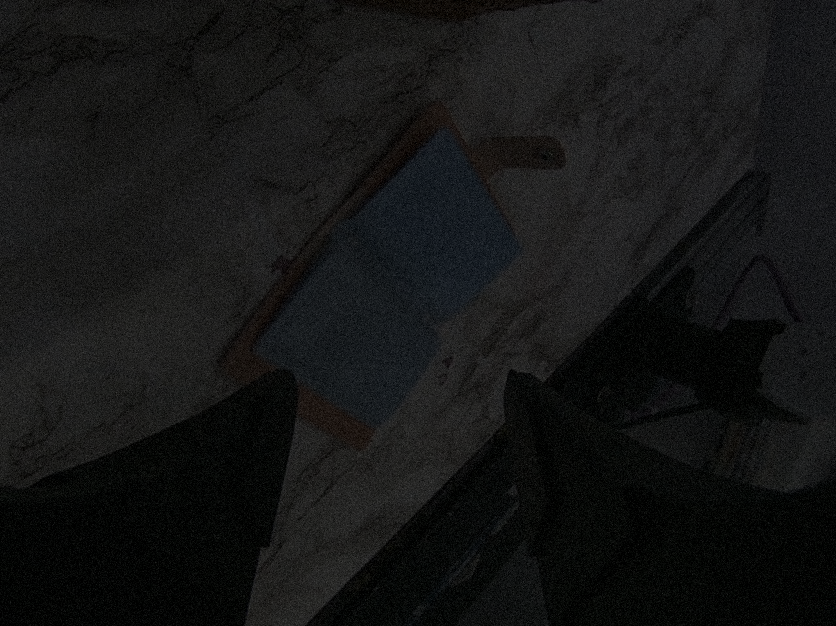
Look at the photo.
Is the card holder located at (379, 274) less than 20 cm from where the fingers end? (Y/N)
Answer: Y.
